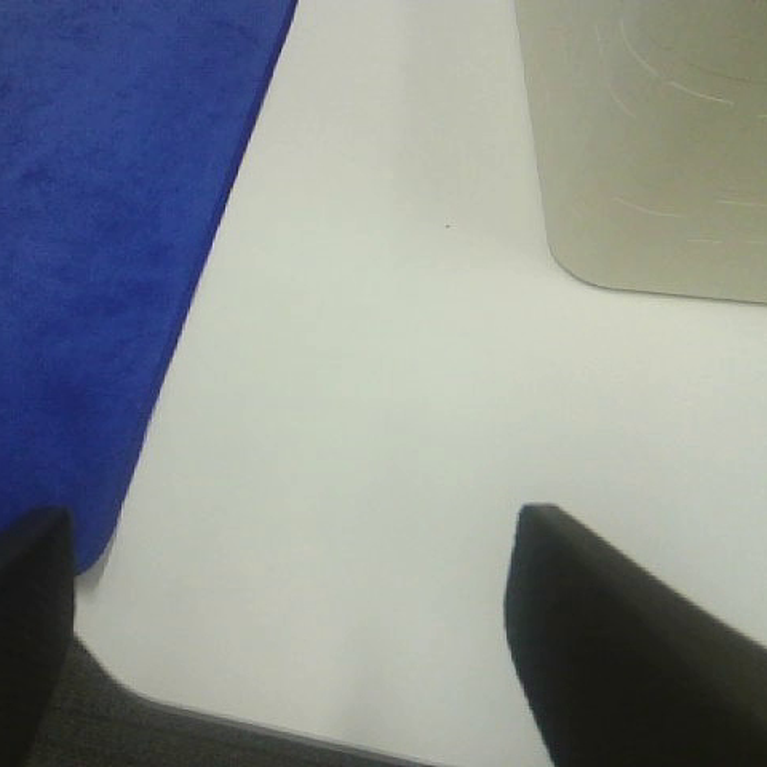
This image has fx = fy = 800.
gripper to the royal-blue towel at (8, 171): go left or go right? Reply in plain English.
For the royal-blue towel, it's left.
If we only count the gripper's forward direction, how far is the royal-blue towel from the fingertips? Report lengths in inches. No need to be exact. Reply in plain English.
About 13 in.
